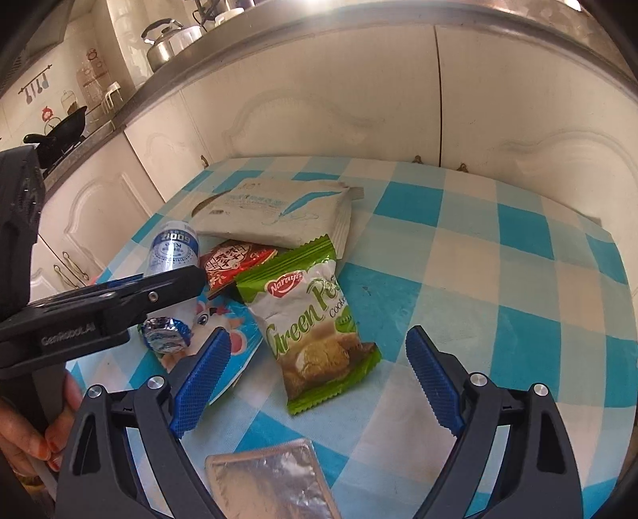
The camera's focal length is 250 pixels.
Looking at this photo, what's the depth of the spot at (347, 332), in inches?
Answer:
4.4 in
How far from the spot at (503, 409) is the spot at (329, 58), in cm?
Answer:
30.3 cm
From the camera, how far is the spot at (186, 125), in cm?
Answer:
36.8 cm
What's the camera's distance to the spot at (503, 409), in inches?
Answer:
2.1 in
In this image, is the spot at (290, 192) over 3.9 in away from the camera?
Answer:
yep
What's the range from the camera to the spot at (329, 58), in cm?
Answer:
19.2 cm
